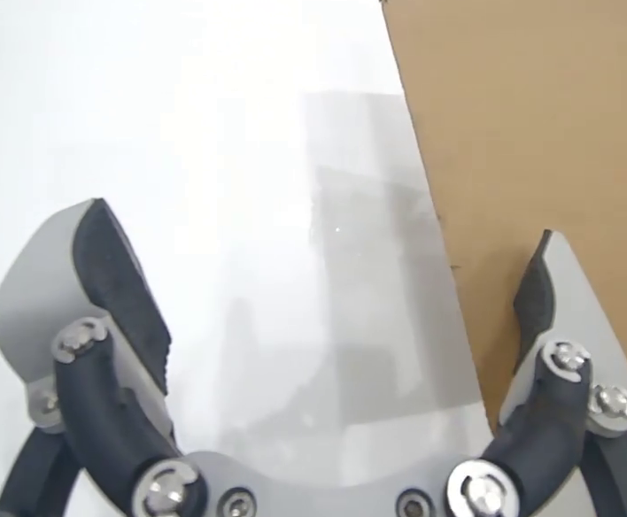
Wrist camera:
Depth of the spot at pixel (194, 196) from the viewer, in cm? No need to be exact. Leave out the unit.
26
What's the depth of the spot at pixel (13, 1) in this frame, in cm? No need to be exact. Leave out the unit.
30
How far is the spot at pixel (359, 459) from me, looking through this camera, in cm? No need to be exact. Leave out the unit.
21
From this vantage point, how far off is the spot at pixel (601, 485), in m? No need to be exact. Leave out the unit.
0.08
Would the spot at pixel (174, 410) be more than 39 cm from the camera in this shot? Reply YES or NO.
NO
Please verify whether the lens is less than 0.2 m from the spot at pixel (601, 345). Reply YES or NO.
YES
